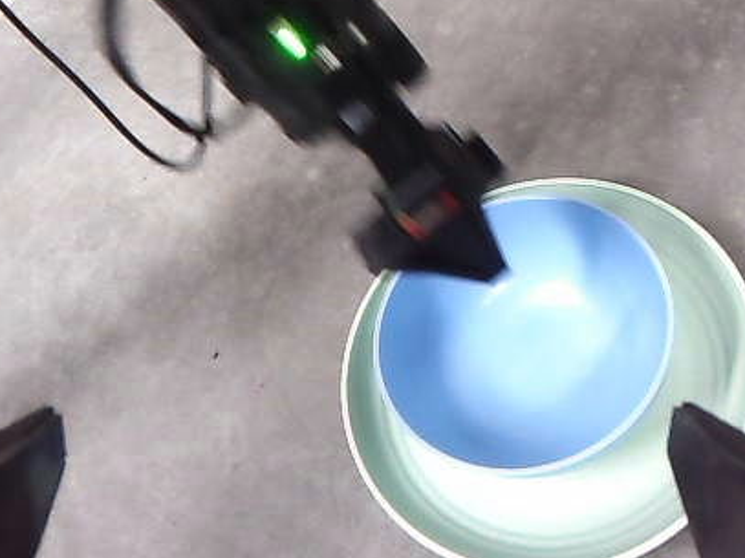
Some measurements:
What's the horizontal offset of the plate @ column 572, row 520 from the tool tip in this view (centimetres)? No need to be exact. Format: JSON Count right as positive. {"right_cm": 9}
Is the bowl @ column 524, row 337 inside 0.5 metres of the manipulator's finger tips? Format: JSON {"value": true}
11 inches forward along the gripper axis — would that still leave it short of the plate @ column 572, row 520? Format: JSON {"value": false}
